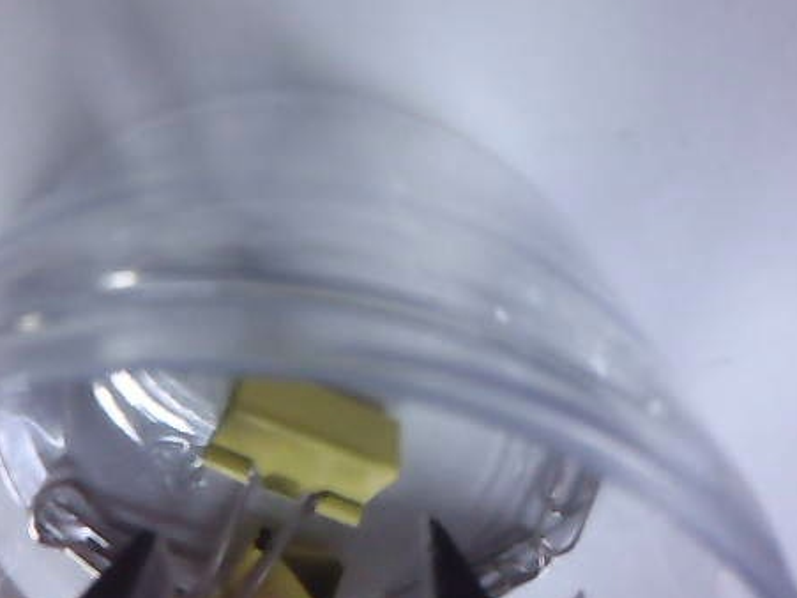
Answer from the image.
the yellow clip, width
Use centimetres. 1.7
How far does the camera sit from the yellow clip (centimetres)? 11.2
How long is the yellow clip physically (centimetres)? 2.6
